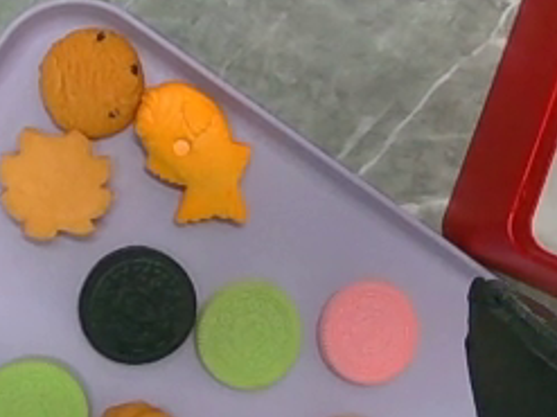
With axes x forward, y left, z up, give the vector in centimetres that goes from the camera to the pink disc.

(37.5, -5.2, -6.0)

